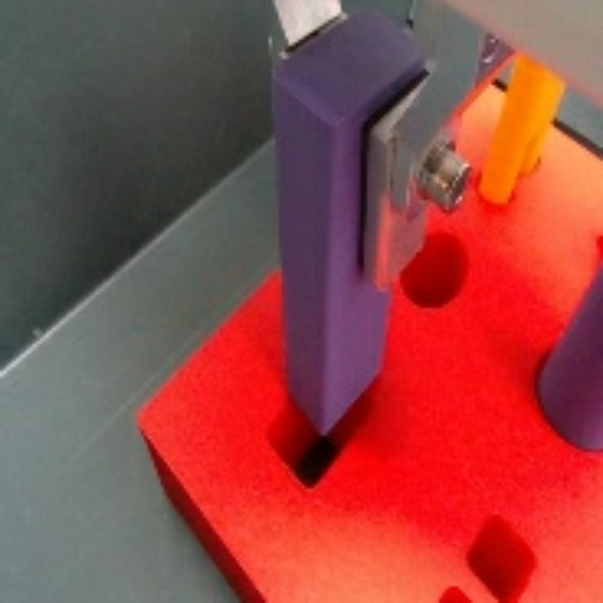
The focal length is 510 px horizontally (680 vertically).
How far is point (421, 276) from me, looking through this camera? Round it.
24 cm

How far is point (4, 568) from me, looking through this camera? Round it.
21 cm

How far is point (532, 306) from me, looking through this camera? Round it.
21 cm

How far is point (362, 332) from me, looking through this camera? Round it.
17 cm

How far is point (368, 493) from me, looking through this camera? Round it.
17 cm

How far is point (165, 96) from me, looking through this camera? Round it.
27 cm

